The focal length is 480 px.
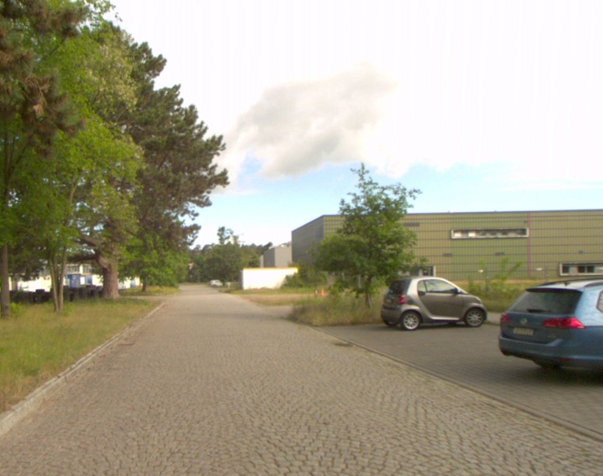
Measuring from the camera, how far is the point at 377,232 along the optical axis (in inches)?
717

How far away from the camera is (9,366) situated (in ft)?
22.7

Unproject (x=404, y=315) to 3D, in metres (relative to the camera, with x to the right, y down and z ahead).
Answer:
(2.76, 2.31, 14.91)

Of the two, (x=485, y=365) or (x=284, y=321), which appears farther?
(x=284, y=321)

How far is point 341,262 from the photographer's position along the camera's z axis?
18033 mm

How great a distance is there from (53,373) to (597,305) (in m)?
8.15

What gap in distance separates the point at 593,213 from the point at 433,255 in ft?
75.5

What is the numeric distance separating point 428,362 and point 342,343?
10.6ft

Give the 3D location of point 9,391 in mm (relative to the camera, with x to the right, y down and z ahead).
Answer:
(-3831, 2000, 5521)

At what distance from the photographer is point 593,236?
80.4 metres

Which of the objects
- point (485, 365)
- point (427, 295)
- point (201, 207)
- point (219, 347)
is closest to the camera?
point (485, 365)

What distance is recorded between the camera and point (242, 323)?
18.3 metres

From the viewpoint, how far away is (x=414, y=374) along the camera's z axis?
9325 millimetres

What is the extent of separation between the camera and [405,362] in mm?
10546

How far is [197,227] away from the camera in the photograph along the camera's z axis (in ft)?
114

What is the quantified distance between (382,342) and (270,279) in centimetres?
4265

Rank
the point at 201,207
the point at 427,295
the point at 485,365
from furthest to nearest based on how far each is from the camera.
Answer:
the point at 201,207, the point at 427,295, the point at 485,365

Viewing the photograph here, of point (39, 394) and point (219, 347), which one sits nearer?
point (39, 394)

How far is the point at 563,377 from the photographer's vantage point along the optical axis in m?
9.01

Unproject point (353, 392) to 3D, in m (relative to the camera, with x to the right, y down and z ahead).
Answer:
(0.71, 2.32, 7.41)

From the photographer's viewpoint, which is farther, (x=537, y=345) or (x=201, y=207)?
(x=201, y=207)

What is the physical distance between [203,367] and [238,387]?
73.2 inches

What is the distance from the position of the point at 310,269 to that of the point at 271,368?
155 feet
